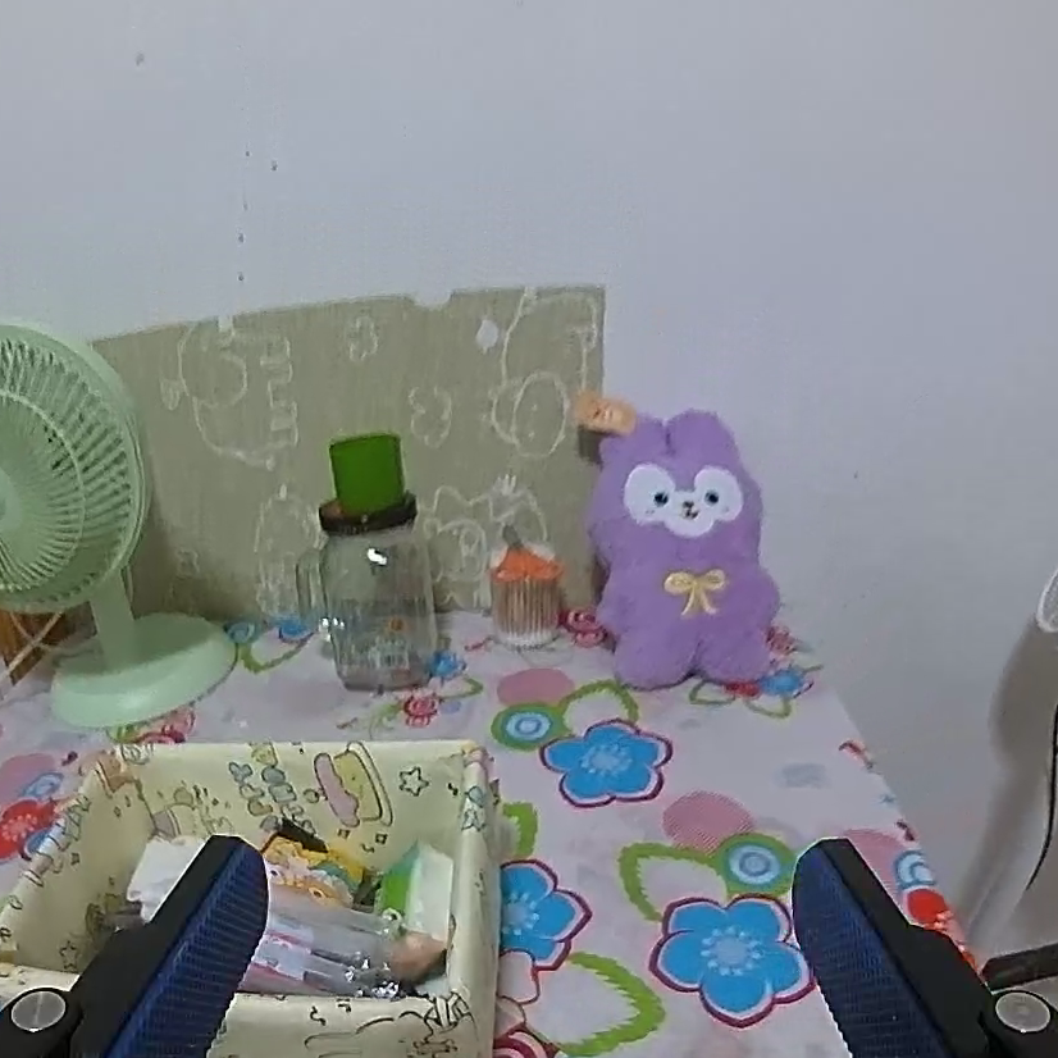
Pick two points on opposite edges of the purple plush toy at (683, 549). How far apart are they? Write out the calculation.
Real span: about 12.3 cm
Edge pixels: (599, 557), (759, 542)
Span in the image = sqrt((759 - 599)^2 + (557 - 542)^2) = 161 px
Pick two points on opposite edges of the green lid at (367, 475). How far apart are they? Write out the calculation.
Real span: about 5.6 cm
Edge pixels: (362, 434), (373, 513)
Span in the image = sqrt((373 - 362)^2 + (513 - 434)^2) = 80 px
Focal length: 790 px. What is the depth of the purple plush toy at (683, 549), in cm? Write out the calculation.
Depth = focal length * real span / span in the image = 790 * 12.3 / 161 = 60.4 cm
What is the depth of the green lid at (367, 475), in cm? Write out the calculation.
Depth = focal length * real span / span in the image = 790 * 5.6 / 80 = 55.3 cm
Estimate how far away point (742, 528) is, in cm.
57.9
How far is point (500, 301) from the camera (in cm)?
60.2
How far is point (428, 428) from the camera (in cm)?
65.2
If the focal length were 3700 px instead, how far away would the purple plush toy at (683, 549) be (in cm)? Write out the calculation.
Depth = focal length * real span / span in the image = 3700 * 12.3 / 161 = 282.7 cm
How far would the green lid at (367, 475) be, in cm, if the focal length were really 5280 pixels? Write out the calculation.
Depth = focal length * real span / span in the image = 5280 * 5.6 / 80 = 369.6 cm
